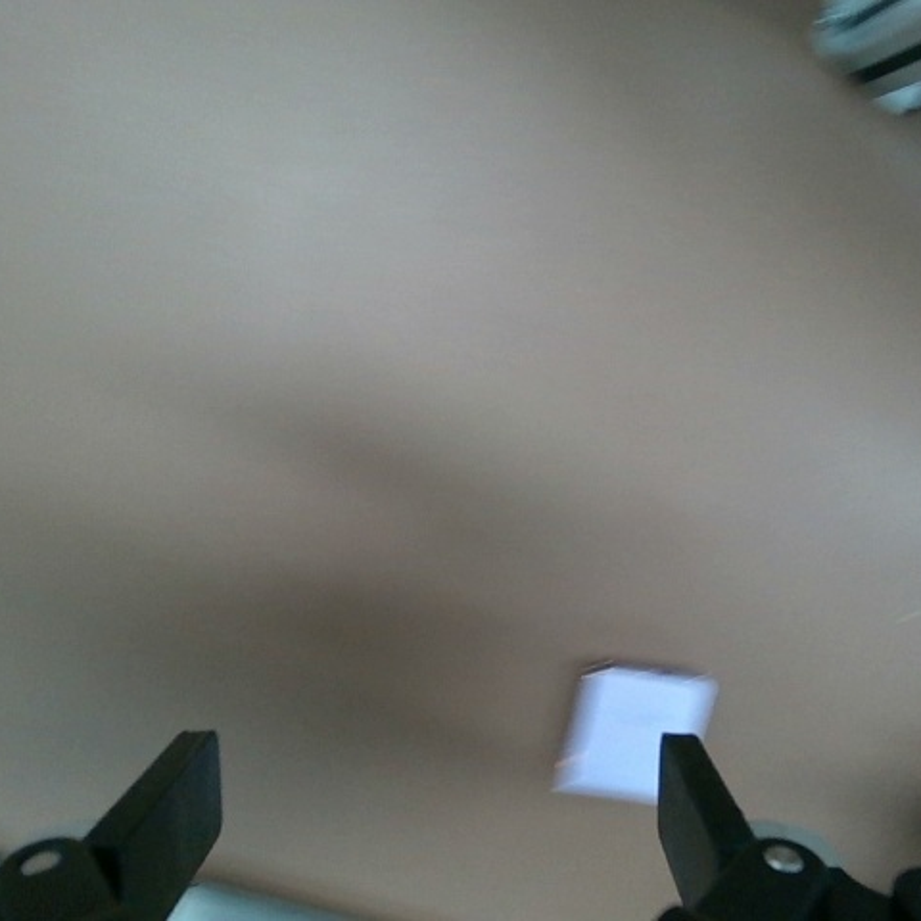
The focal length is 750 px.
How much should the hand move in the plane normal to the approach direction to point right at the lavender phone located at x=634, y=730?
right 10.4 cm, then down 13.3 cm
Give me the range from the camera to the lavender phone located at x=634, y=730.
47.7 cm
